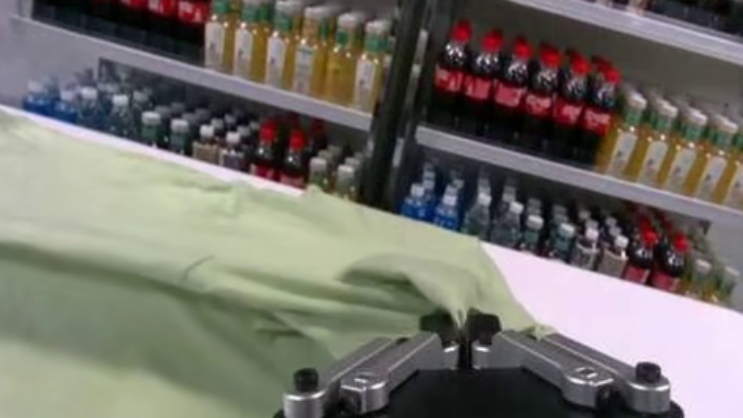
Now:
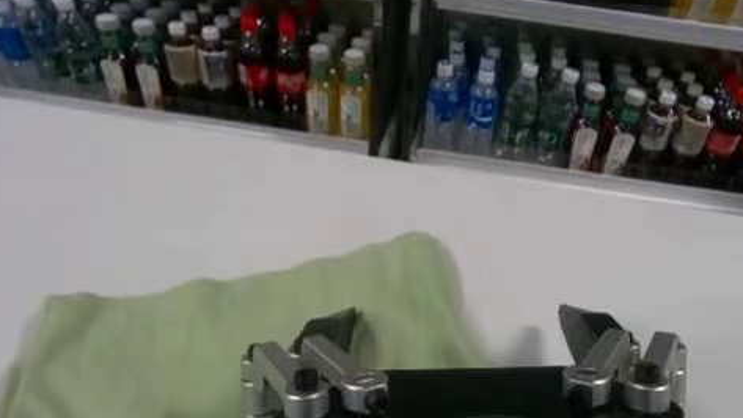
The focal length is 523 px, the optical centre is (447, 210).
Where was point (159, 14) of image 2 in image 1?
[193, 118]
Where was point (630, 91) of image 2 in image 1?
[563, 226]
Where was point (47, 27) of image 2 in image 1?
[100, 116]
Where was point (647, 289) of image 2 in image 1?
[514, 288]
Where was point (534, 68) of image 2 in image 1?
[488, 198]
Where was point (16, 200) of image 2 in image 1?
[164, 193]
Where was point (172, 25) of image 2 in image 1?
[203, 128]
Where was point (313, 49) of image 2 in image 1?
[313, 160]
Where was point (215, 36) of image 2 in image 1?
[236, 141]
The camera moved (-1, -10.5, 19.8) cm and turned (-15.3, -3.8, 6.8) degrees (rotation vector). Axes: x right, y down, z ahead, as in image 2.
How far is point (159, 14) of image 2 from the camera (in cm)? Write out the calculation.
Same point in image 1: (193, 118)
Lens distortion: small
With the camera's turn undone = (193, 118) rotated by (15.3, 3.8, -6.8) degrees = (199, 1)
Disparity in x = 199 - 159 = 40 px
Pixels from centre = 199 - 447 = -248 px
Depth = (focal length · move right - pixels from centre · move ahead) / disparity = (523 · (-1) - (-248) · 19.8) / 40 = (-523 - (-4910.4)) / 40 = 4387.4 / 40 = 109.7 cm
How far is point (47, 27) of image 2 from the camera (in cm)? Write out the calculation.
Same point in image 1: (100, 116)
Lens distortion: small
With the camera's turn undone = (100, 116) rotated by (15.3, 3.8, -6.8) degrees = (107, 12)
Disparity in x = 107 - 47 = 60 px
Pixels from centre = 107 - 447 = -340 px
Depth = (focal length · move right - pixels from centre · move ahead) / disparity = (523 · (-1) - (-340) · 19.8) / 60 = (-523 - (-6732)) / 60 = 6209 / 60 = 103.5 cm
